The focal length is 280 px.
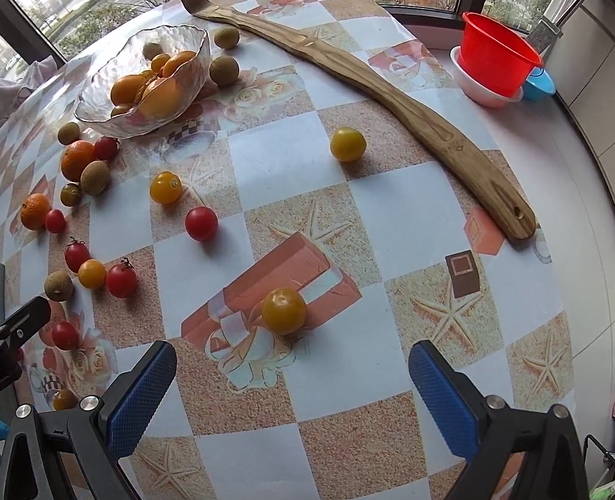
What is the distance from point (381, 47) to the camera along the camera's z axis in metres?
0.196

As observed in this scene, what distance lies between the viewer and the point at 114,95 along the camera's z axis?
17.5 centimetres

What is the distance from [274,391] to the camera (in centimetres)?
13.6

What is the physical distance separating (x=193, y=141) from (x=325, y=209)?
11.3 cm

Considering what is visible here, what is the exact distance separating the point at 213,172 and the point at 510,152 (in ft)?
3.368

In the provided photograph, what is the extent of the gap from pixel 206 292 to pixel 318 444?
0.110 meters

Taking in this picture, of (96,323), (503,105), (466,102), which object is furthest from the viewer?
(503,105)

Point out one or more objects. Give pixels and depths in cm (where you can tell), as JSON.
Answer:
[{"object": "long wooden back scratcher", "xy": [388, 97], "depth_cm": 16.8}, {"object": "red tub", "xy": [496, 54]}, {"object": "glass bowl", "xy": [101, 113]}]

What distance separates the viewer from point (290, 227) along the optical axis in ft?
0.524

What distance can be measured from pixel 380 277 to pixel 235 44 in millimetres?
250

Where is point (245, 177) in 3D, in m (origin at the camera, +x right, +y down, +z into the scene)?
(-0.039, -0.047, 0.171)

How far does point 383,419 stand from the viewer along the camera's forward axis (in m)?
0.127

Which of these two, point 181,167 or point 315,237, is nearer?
point 315,237

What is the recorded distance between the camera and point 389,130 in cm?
17.3

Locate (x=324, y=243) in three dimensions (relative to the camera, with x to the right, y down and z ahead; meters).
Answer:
(0.010, -0.004, 0.156)

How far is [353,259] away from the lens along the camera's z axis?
0.500 feet

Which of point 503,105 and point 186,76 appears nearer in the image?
point 186,76

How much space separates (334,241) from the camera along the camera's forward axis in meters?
0.156
